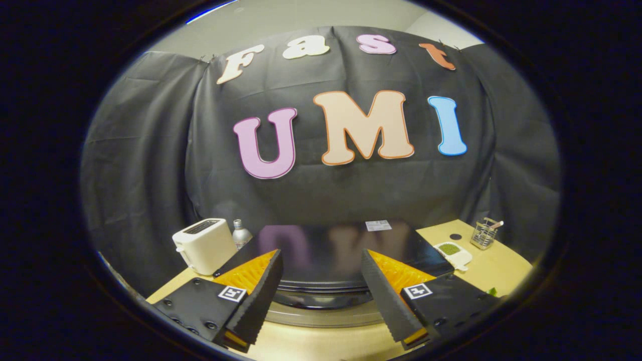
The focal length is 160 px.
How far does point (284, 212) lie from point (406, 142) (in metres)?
0.570

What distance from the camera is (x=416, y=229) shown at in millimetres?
612

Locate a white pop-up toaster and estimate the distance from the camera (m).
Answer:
[203, 244], 0.362 m

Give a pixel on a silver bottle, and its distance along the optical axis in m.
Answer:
[241, 233], 0.416 m

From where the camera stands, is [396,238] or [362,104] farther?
[362,104]

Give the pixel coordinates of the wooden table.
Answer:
(501, 271)

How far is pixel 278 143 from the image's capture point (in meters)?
0.583

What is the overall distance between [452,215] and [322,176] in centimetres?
63.9

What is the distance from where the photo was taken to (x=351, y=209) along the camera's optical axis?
60.8 centimetres

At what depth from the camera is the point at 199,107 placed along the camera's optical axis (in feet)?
1.891

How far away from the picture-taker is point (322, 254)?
0.230 metres

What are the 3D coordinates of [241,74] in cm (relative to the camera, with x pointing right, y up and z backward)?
(-40.5, 62.7, -53.5)

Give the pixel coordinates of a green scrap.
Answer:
[492, 291]

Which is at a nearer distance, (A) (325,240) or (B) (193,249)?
(A) (325,240)

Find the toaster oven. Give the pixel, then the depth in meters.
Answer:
[326, 240], 0.273 meters

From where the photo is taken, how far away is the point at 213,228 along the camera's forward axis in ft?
1.406

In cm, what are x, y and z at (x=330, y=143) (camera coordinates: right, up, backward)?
(2.1, 17.6, -56.1)

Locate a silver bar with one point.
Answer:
(321, 316)

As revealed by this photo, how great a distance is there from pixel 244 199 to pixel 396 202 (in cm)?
62.2

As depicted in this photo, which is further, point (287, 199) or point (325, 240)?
point (287, 199)

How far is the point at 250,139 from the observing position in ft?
1.939

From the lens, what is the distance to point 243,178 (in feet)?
2.052

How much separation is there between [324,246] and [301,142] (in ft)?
1.449
